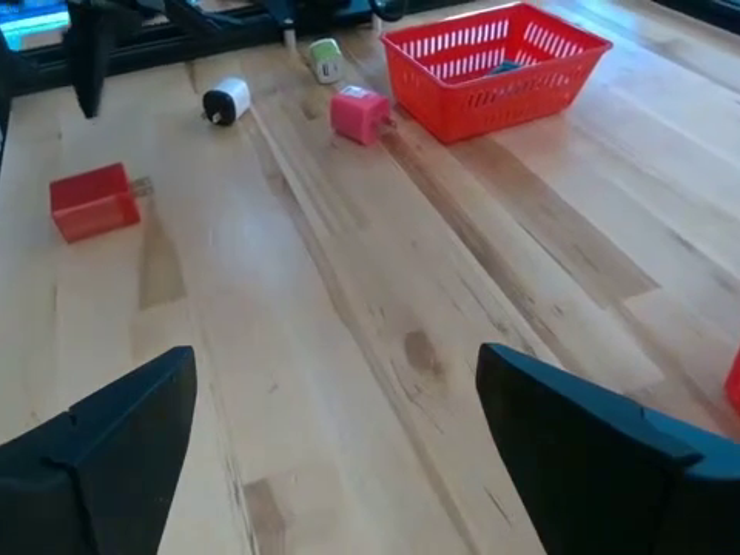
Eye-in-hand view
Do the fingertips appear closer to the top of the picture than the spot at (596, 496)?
yes
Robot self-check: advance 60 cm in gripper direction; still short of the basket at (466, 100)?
no
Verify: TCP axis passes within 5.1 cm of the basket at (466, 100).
no
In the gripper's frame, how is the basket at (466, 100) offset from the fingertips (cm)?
right 11.4 cm, up 4.9 cm, forward 30.4 cm
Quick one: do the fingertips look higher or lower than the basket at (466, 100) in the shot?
lower
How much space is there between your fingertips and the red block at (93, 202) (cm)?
approximately 29.5 cm
